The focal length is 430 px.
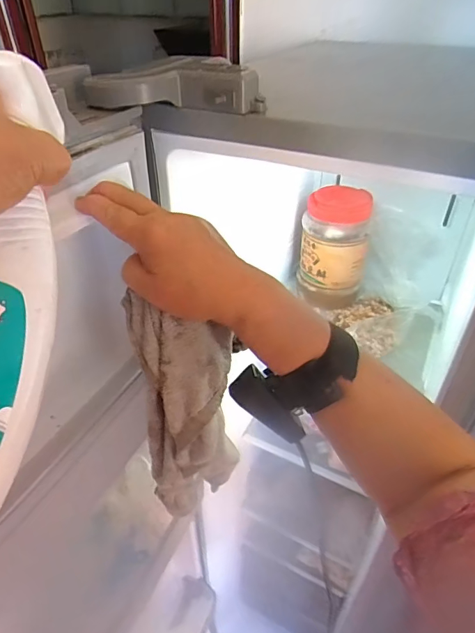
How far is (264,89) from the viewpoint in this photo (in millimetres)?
1044

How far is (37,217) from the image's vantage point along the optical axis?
22.2 cm

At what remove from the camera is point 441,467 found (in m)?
0.300

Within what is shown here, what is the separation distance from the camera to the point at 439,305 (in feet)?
2.675

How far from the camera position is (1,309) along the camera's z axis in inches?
8.08

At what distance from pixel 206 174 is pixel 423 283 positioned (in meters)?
0.506

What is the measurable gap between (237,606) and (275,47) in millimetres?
1741

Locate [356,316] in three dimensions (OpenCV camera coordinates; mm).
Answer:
(217, 0, 786)

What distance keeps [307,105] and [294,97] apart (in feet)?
0.153

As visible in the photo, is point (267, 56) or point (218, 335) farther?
point (267, 56)

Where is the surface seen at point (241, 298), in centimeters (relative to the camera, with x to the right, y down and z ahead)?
(0.3, -1.3, 30.3)

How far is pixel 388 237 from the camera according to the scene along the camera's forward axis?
790mm

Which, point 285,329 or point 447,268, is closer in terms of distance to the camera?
point 285,329

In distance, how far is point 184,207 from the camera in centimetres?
97.8

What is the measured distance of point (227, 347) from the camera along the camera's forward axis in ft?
1.280

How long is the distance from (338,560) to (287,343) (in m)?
0.945

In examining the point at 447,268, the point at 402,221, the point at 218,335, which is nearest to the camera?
the point at 218,335

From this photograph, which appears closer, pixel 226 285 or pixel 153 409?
pixel 226 285

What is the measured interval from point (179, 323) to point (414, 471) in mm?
206

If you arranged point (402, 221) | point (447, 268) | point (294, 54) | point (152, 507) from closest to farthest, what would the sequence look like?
point (152, 507), point (402, 221), point (447, 268), point (294, 54)

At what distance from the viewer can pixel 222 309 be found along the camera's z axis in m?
0.311

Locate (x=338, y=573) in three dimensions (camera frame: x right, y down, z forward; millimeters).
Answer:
(266, 679, 1140)

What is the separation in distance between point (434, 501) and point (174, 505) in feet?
0.974
